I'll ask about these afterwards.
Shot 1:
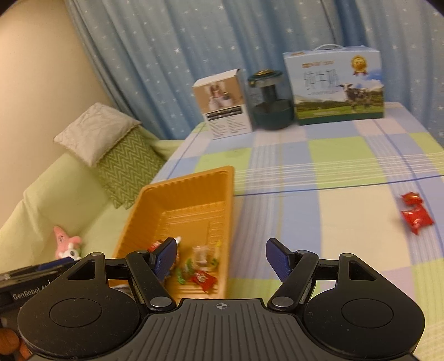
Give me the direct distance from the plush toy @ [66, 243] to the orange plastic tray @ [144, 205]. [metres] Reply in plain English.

Estimated: 0.94 m.

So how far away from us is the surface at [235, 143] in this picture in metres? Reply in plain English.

0.58 m from the camera.

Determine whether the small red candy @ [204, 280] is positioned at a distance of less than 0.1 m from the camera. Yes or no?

No.

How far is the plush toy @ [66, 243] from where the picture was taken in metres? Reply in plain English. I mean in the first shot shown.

Estimated at 0.94 m.

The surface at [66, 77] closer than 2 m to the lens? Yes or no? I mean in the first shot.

Yes.

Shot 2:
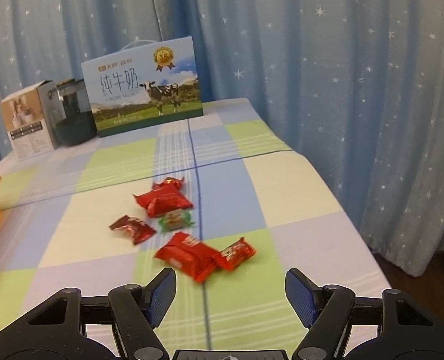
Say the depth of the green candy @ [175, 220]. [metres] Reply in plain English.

Roughly 0.32 m from the viewpoint.

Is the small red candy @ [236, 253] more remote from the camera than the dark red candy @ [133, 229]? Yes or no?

No.

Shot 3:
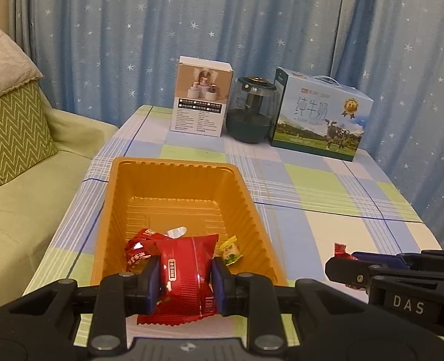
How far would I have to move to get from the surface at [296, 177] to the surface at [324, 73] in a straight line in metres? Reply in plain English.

Just about 0.41 m.

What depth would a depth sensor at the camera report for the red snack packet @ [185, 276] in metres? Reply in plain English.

The depth is 0.13 m.

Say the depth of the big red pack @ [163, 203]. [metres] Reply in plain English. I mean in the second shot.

Looks like 0.34 m.

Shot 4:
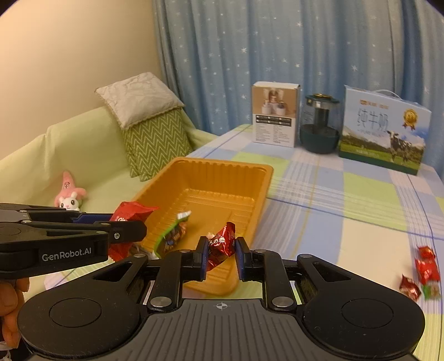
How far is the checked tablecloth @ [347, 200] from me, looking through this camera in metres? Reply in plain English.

Close to 0.37 m.

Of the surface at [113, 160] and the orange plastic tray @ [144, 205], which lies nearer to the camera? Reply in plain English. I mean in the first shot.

Should be the orange plastic tray @ [144, 205].

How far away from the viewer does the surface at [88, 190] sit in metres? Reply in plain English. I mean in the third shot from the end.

About 0.44 m from the camera.

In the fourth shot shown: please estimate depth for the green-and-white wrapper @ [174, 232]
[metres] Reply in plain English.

I'd say 0.31 m.

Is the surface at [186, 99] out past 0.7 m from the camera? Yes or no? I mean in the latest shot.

Yes.

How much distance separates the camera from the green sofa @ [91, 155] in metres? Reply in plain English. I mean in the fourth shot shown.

The camera is 1.07 m from the green sofa @ [91, 155].

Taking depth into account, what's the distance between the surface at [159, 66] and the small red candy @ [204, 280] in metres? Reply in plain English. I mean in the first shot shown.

I get 1.17 m.

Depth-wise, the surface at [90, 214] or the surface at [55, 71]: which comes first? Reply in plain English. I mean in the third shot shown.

The surface at [90, 214] is closer.

